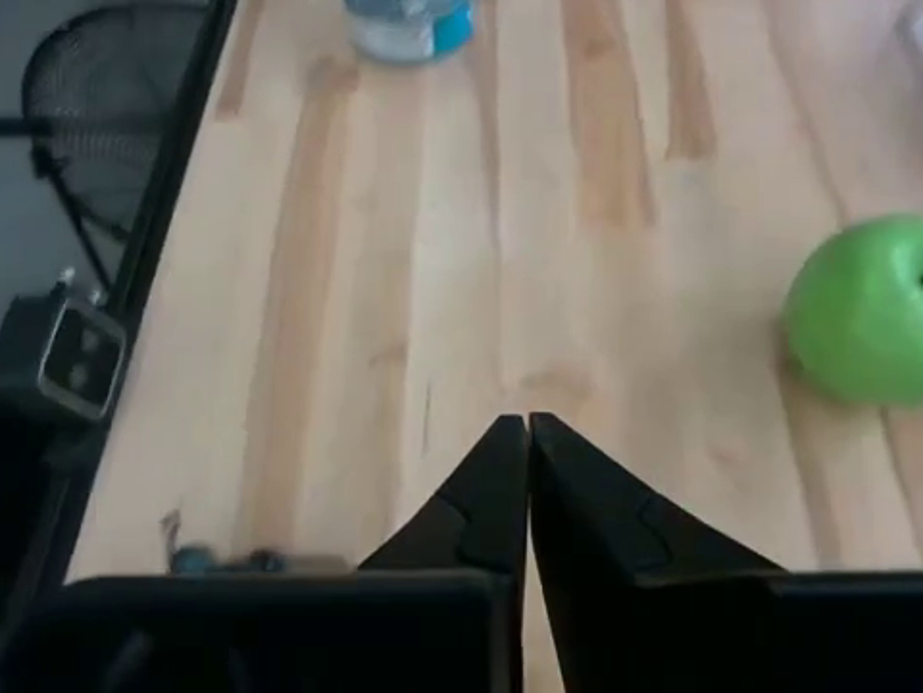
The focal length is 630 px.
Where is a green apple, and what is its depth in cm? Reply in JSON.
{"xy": [897, 314], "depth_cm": 23.7}
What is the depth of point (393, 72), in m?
0.41
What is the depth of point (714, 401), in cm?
29.3
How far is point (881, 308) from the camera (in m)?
0.24
